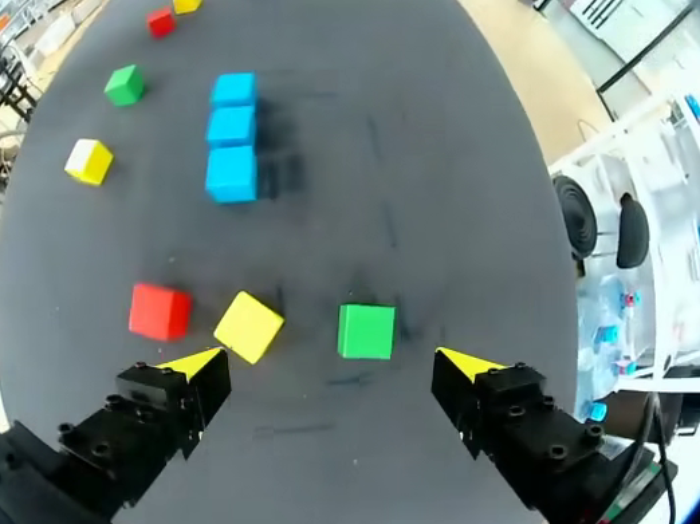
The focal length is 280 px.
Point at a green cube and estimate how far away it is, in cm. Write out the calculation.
Position in the image: (366, 330)
Endpoints: (364, 360), (368, 305)
Span in the image = sqrt((368 - 364)**2 + (360 - 305)**2) = 55 px
True span ~ 3.3 cm
Depth = focal length * true span / span in the image = 280 * 3.3 / 55 = 16.8 cm
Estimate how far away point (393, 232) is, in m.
0.209
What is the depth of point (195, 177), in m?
0.196
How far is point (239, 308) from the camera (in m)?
0.154
